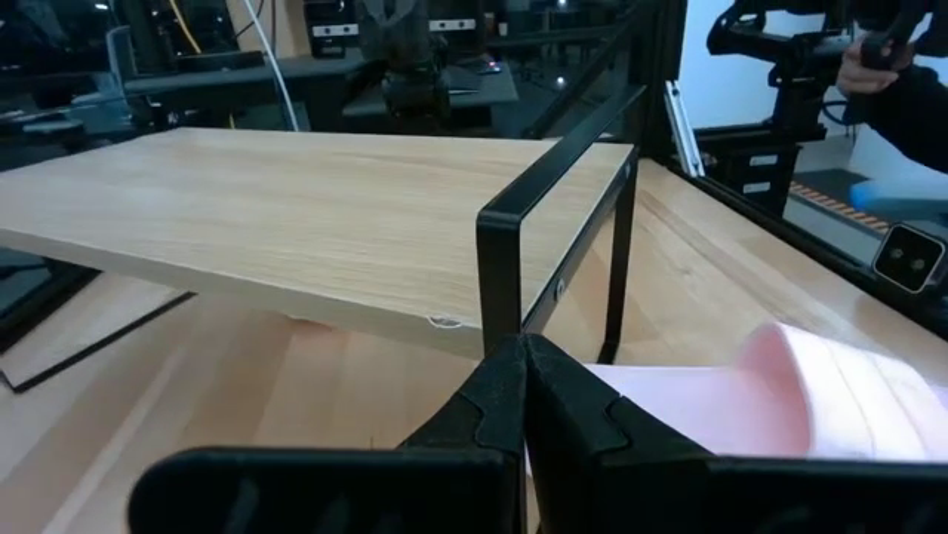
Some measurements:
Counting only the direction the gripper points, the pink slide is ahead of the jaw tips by seventy-nine millimetres.
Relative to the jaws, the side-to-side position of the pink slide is one hundred thirty-six millimetres to the right.
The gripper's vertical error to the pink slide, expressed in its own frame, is sixty-seven millimetres down.
